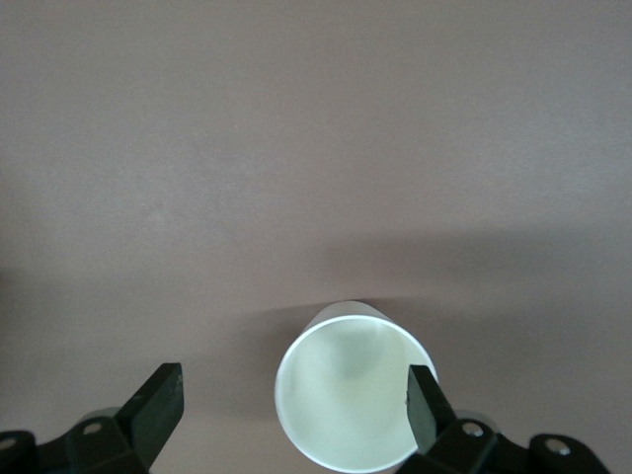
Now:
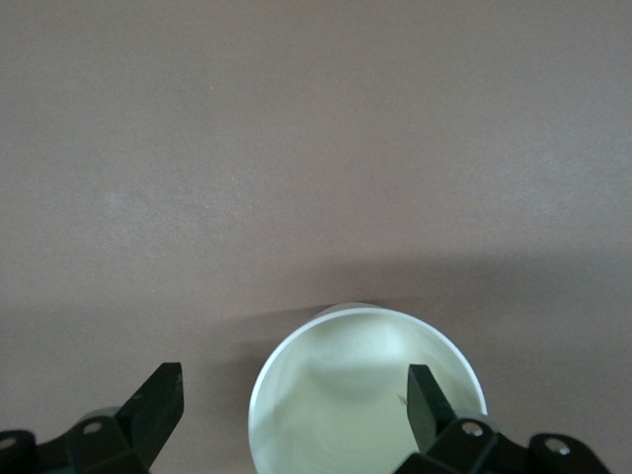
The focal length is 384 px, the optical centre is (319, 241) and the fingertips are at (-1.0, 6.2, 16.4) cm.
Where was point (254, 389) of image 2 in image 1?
[278, 372]
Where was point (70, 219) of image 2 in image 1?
[125, 234]
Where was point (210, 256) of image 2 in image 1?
[236, 262]
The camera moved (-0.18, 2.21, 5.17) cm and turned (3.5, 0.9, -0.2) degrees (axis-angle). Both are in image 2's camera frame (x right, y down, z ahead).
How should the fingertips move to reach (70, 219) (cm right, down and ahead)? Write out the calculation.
Match in image 1: (125, 234)
Lens distortion: small
Without the rotation = (125, 234) rotated by (-3.5, -0.9, 0.2) degrees = (117, 257)
Parallax in x = 117 - 70 = 47 px
Pixels from centre = 117 - 319 = -202 px
Depth = (focal length * move right - pixels from centre * move ahead) / parallax = (384 * (-0.18) - (-202) * 5.17) / 47 = (-69.12 - (-1044.34)) / 47 = 975.22 / 47 = 20.7 cm
Right of the camera: about -13.6 cm
Down from the camera: about -1.2 cm
From the fingertips = (right, down, depth) - fingertips = (-13.6, -1.2, 20.7) - (-1.0, 6.2, 16.4) = (-12.6, -7.4, 4.3) cm
Would the fingertips close on that exact spot? no
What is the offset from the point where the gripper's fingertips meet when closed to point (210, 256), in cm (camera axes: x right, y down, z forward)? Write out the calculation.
Match in image 1: (236, 262)
Lens distortion: small
Without the rotation = (236, 262) rotated by (-3.5, -0.9, 0.2) degrees = (229, 285)
Parallax in y = 285 - 256 = 29 px
Pixels from centre = 285 - 241 = 44 px
Depth = (focal length * move down - pixels from centre * move ahead) / parallax = (384 * 2.21 - 44 * 5.17) / 29 = (848.64 - 227.48) / 29 = 621.16 / 29 = 21.4 cm
Right of the camera = (x - centre x) * depth / focal length = (210 - 319) * 21.4 / 384 = -6.1 cm
Down from the camera = (y - centre y) * depth / focal length = (256 - 241) * 21.4 / 384 = 0.8 cm
From the fingertips = (right, down, depth) - fingertips = (-6.1, 0.8, 21.4) - (-1.0, 6.2, 16.4) = (-5.1, -5.4, 5.0) cm
Would the fingertips close on that exact spot? no
